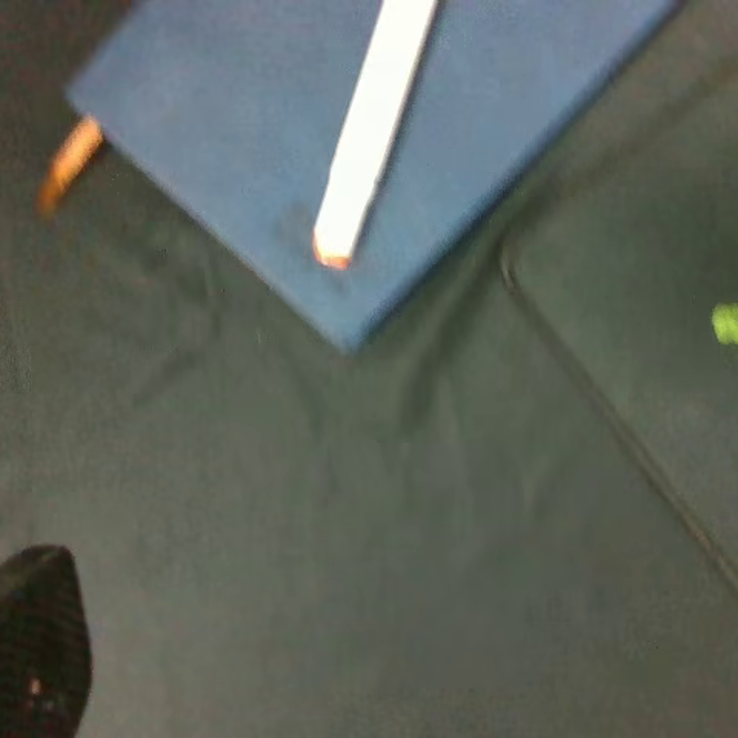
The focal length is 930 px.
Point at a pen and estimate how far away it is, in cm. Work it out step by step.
Location: (375, 129)
Opposite edges: (344, 121), (396, 138)
Size in pixels = √((396 - 344)² + (138 - 121)²) = 55 px
Physical size ≈ 2.1 cm
Distance = focal length · physical size / size in pixels = 930 · 2.1 / 55 = 35.5 cm
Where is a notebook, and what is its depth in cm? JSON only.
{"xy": [228, 108], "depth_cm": 38.0}
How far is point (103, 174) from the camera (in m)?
0.402
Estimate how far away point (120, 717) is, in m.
0.424
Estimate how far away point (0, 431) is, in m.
0.418
